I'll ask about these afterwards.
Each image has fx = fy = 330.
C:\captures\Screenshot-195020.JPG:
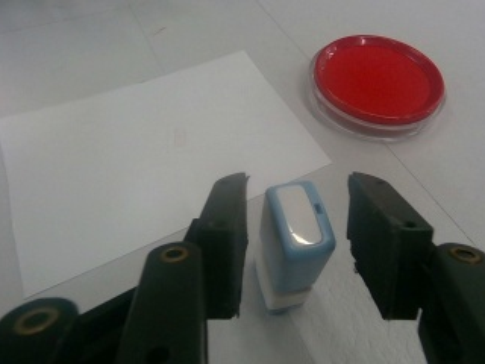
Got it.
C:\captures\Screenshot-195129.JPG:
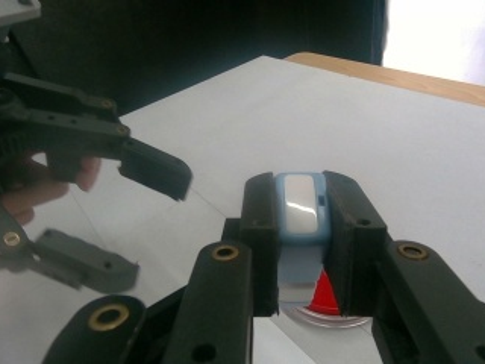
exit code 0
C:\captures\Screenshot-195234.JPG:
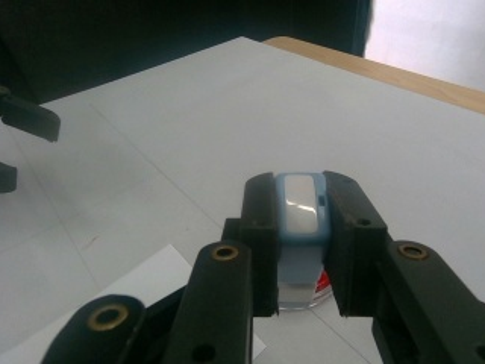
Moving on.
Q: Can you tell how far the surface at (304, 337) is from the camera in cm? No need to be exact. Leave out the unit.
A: 19
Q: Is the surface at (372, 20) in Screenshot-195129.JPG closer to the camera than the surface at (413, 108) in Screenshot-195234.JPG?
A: no
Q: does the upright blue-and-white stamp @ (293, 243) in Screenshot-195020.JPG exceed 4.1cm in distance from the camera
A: yes
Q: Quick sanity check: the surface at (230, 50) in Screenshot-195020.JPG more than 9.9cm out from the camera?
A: yes
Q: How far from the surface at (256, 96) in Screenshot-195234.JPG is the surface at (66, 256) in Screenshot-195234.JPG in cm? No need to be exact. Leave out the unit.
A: 28
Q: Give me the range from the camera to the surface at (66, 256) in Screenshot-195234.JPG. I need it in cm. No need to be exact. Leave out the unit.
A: 26
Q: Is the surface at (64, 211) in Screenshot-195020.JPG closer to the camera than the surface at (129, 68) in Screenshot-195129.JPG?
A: yes
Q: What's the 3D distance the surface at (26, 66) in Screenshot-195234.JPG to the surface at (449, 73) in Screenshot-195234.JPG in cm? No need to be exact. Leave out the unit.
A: 161
